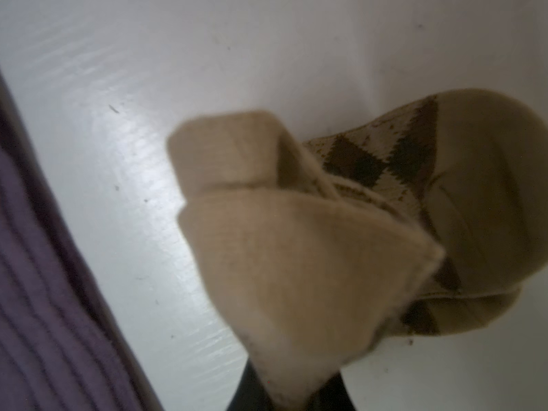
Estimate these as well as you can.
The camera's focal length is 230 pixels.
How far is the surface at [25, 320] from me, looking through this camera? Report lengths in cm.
10.9 cm
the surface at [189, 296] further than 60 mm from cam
yes
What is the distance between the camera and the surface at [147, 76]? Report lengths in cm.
9.7 cm
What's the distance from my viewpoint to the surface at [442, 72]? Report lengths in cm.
9.5 cm
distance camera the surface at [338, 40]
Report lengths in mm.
93 mm
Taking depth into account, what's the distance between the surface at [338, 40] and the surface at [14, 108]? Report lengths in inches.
5.3 in
